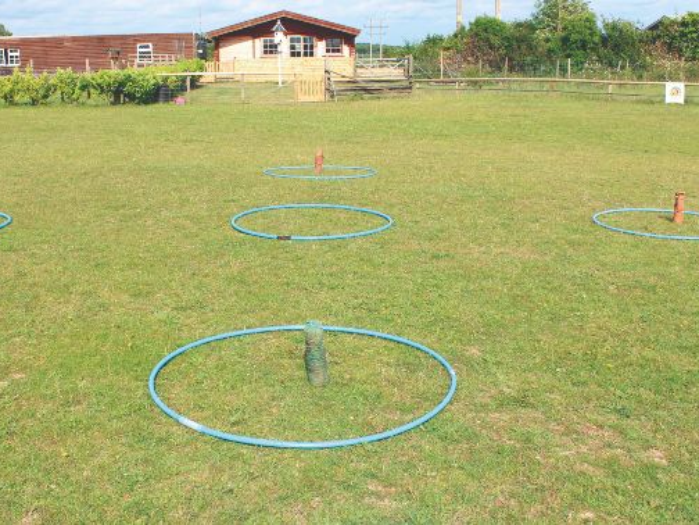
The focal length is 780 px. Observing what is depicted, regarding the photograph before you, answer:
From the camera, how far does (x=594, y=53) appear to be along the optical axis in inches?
1690

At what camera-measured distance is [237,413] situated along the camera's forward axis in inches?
167

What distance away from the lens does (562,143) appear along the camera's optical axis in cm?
1677

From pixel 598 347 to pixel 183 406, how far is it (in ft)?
9.06

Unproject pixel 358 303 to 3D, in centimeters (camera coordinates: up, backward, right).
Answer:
(-32, -608, 7)

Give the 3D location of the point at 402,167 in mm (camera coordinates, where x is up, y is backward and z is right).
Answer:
(1611, -13233, 902)

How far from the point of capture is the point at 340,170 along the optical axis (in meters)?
13.0

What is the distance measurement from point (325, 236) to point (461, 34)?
4254 cm

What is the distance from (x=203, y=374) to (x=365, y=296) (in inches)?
73.4

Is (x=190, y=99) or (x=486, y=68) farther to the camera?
(x=486, y=68)

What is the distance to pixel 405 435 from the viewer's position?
4035 millimetres

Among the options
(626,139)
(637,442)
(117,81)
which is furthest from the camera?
(117,81)

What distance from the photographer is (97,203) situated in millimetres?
9909

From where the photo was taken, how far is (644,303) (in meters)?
6.19

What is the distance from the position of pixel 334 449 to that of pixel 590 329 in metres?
2.52

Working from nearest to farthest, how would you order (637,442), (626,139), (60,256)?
1. (637,442)
2. (60,256)
3. (626,139)

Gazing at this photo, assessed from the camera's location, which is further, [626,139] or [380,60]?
[380,60]

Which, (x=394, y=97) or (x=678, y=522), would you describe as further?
(x=394, y=97)

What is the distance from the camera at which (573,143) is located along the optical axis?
55.1 ft

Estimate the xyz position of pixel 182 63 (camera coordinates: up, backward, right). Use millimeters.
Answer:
(9713, -37864, -8161)

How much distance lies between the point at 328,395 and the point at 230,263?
296 centimetres

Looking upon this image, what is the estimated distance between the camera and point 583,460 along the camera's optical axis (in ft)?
12.6

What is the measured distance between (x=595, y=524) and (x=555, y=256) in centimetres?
445
